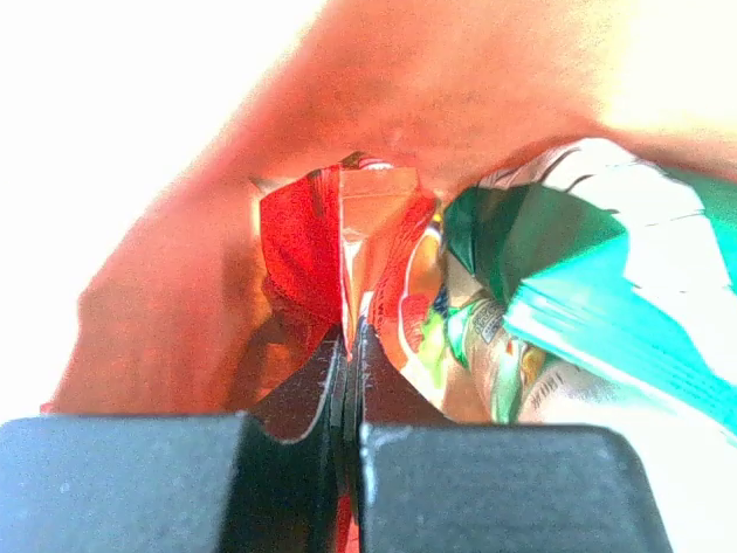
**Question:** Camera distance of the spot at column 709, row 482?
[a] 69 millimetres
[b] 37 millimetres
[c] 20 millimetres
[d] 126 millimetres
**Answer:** [d] 126 millimetres

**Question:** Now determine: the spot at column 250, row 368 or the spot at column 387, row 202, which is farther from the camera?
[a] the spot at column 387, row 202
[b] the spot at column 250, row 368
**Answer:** [b] the spot at column 250, row 368

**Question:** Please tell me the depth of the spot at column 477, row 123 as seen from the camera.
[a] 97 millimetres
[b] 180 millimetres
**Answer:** [b] 180 millimetres

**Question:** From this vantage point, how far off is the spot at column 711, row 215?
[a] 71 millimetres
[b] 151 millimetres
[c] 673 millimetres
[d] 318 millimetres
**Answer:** [b] 151 millimetres

